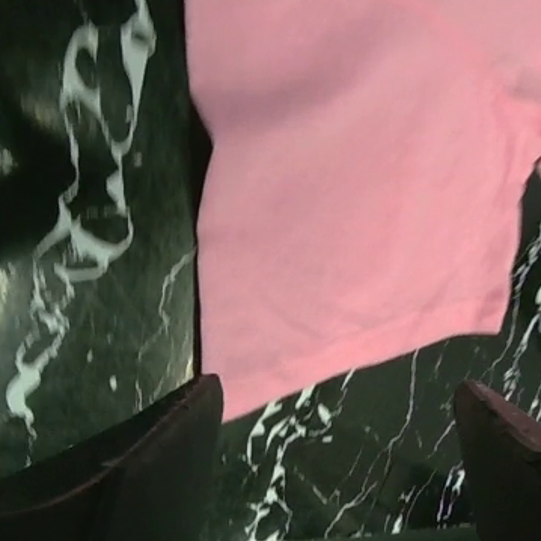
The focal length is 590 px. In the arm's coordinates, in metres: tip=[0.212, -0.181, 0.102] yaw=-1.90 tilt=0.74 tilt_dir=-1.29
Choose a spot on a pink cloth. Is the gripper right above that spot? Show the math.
Pink cloth: pixel (382, 97)
Spot straight below the gripper: (180, 275)
Gap right in the image ≈ 0.093 m
Gap up in the image ≈ 0.058 m
Image right, in the arm's axes = (cos(yaw), sin(yaw)) = (cos(-1.90), sin(-1.90)) = (-0.323, -0.946)
Image up, in the arm's axes = (-sin(yaw), cos(yaw)) = (0.946, -0.323)
Move = gap right × image right + gap up × image up = 0.093 × (-0.323, -0.946) + 0.058 × (0.946, -0.323) = (0.025, -0.107) m
Goal = tip + move = (0.212, -0.181) + (0.025, -0.107) = (0.237, -0.288) m
Length of the move = √(0.025² + (-0.107)²) = 0.110 m
Lined up (within 0.02 m)? 0.110 ≥ 0.02, so no
